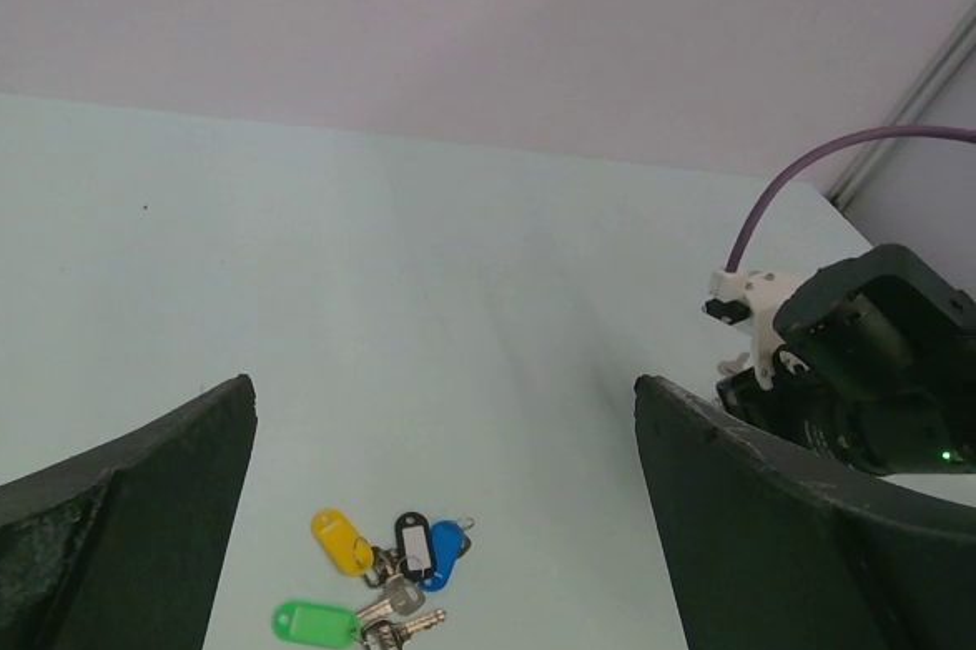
> Suppose the picture is mirrored top-to-bottom. Is the blue tag located at x=449, y=537 then to the left or right of the green-tagged key located at x=301, y=620?
right
> If the arm picks up the blue tag located at x=449, y=537 and sets it down on the green-tagged key located at x=301, y=620, is its sideways motion in the image leftward?
yes
